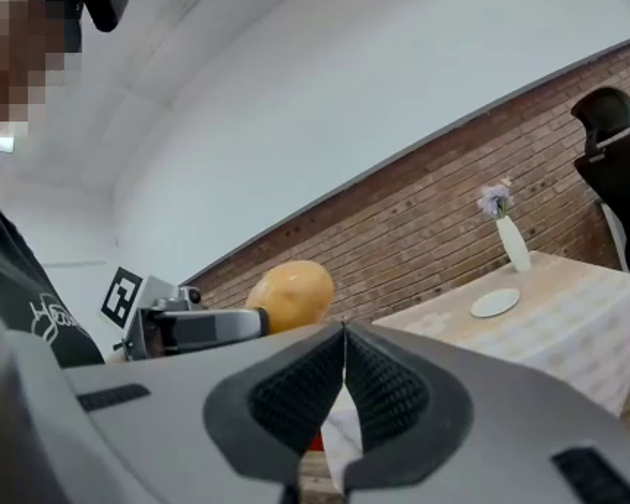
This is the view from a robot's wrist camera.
In this photo, of the spot at (339, 94) and the food near (289, 292), the more distant one is the spot at (339, 94).
In camera coordinates, the spot at (210, 178) has a depth of 60 inches.
The Euclidean distance from the food near (289, 292) to the spot at (339, 94) measures 48 inches.
Between the spot at (145, 150) and the spot at (399, 170), the one more in the foreground is the spot at (399, 170).
The 3D distance between the spot at (430, 31) and the spot at (444, 194) comes to 37 inches.
The actual distance between the spot at (399, 170) and the spot at (453, 154) is close to 12 inches.
The depth of the spot at (444, 194) is 38 inches.
The distance of the spot at (210, 178) from the spot at (145, 150) is about 53 inches.
